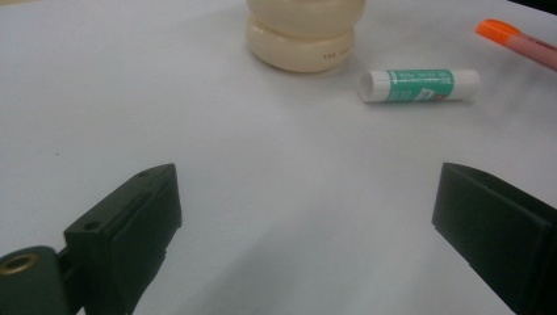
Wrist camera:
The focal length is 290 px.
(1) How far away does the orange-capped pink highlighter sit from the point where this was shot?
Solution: 32.3 centimeters
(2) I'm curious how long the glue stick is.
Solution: 9.8 centimeters
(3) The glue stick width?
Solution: 2.4 centimeters
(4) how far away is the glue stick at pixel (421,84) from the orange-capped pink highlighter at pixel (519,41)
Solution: 20.4 centimeters
